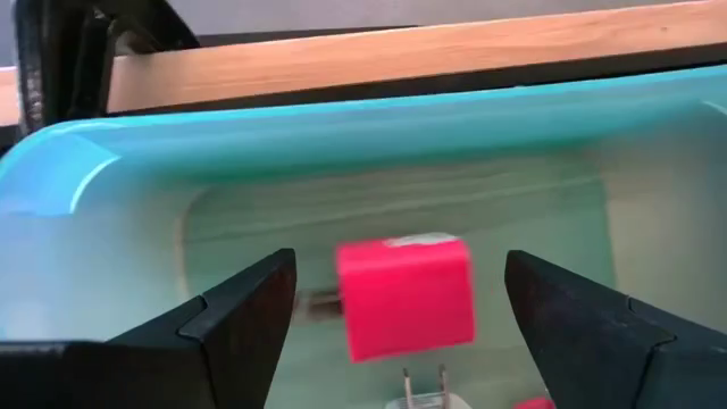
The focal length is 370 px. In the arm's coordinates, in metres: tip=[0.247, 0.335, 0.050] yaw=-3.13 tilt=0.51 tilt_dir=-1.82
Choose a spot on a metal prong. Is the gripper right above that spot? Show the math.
Metal prong: at (443, 369)
Spot straight below the gripper: (399, 272)
Gap right in the image: about 0.025 m
Gap up in the image: about -0.038 m
Image right, in the arm's axes = (cos(yaw), sin(yaw)) = (cos(-3.13), sin(-3.13)) = (-1.000, -0.012)
Image up, in the arm's axes = (-sin(yaw), cos(yaw)) = (0.012, -1.000)
Move = gap right * image right + gap up * image up = 0.025 * (-1.000, -0.012) + (-0.038) * (0.012, -1.000) = (-0.025, 0.038) m
Target = tip + move = (0.247, 0.335) + (-0.025, 0.038) = (0.222, 0.373) m
Length of the move = sqrt((-0.025)^2 + 0.038^2) = 0.045 m
Lined up (within 0.02 m)? 0.045 >= 0.02, so no
